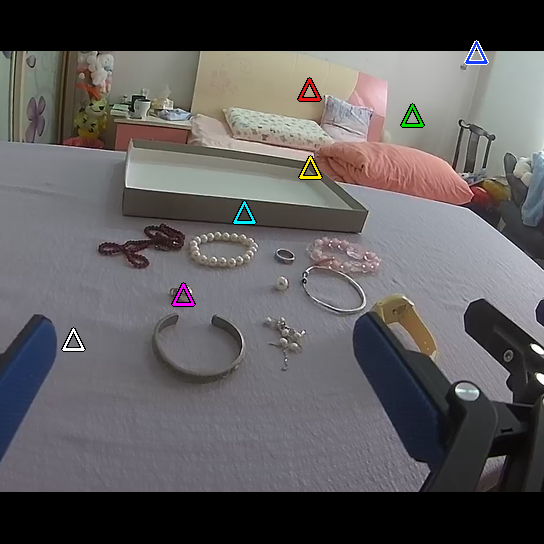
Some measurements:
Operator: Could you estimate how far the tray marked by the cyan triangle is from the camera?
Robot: 42.2 cm.
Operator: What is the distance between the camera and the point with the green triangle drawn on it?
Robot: 274.0 cm.
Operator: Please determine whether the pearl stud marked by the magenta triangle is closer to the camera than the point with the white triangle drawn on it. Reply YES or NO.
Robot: NO.
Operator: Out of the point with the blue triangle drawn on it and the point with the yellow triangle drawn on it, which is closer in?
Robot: The point with the yellow triangle drawn on it.
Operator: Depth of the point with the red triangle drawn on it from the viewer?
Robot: 230.8 cm.
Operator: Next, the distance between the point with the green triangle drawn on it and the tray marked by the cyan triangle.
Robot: 292.5 cm.
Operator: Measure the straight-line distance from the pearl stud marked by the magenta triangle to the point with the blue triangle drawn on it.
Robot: 370.4 cm.
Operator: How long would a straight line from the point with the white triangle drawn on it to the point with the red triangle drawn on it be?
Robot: 251.0 cm.
